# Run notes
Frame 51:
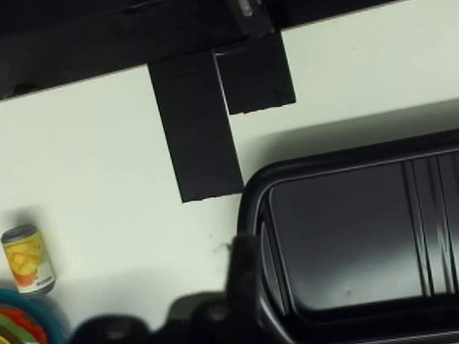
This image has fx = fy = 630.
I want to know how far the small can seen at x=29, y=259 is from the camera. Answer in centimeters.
The depth is 49.5 cm.
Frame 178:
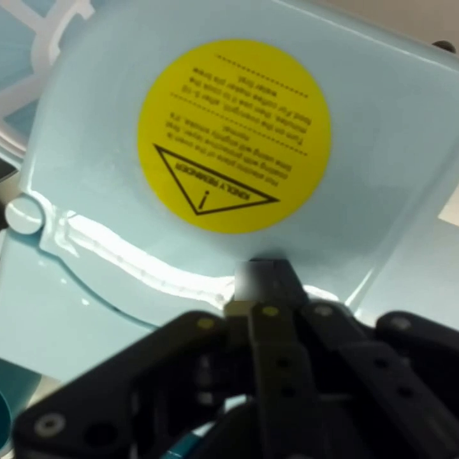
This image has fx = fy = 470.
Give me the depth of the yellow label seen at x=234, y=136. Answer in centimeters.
15.6 cm.
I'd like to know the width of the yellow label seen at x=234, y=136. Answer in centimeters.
6.4 cm, roughly.
